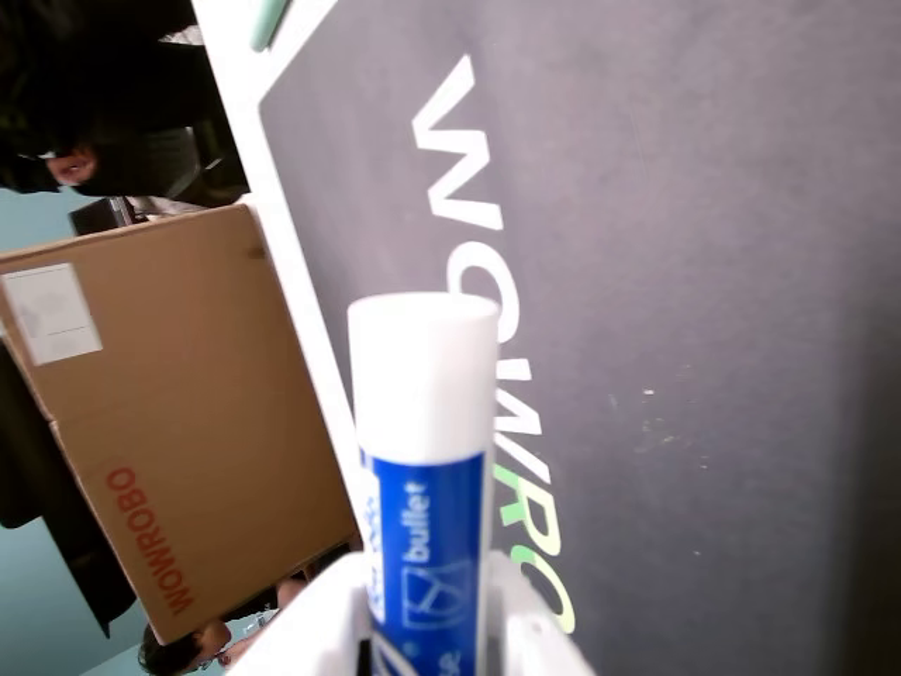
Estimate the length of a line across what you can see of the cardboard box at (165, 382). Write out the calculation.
Physical size ≈ 39.8 cm
Edge pixels: (115, 230), (239, 604)
Apparent size = √((239 − 115)² + (604 − 230)²) = 394 px
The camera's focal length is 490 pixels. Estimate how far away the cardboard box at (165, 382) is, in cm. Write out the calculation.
Distance = focal length × physical size ÷ apparent size = 490 × 39.8 ÷ 394 = 49.5 cm
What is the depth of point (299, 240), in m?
0.328
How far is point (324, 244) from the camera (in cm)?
29.3
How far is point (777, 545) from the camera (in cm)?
11.4
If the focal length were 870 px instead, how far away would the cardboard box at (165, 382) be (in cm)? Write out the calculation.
Distance = focal length × physical size ÷ apparent size = 870 × 39.8 ÷ 394 = 87.9 cm
